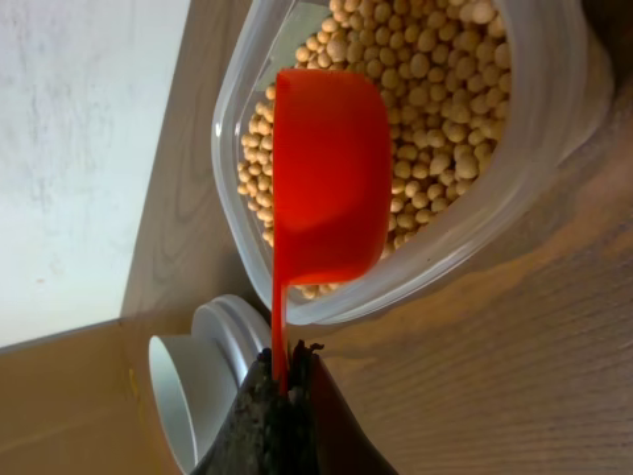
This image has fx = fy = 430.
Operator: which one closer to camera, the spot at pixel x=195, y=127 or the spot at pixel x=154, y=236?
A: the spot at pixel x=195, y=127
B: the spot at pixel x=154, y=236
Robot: A: the spot at pixel x=195, y=127
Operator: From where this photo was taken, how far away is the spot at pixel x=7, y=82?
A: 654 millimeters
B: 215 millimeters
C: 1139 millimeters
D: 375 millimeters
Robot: D: 375 millimeters
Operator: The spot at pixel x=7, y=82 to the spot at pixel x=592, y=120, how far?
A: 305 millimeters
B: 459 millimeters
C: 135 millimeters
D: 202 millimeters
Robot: B: 459 millimeters
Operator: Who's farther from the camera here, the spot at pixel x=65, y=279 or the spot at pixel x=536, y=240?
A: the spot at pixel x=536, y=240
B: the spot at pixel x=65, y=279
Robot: B: the spot at pixel x=65, y=279
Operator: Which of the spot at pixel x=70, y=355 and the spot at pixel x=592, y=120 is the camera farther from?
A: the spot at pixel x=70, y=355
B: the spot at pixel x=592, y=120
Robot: A: the spot at pixel x=70, y=355
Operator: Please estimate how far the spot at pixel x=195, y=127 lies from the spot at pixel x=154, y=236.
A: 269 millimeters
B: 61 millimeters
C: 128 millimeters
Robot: A: 269 millimeters
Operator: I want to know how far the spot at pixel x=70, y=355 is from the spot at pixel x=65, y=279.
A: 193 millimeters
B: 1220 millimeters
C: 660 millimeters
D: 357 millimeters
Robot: D: 357 millimeters
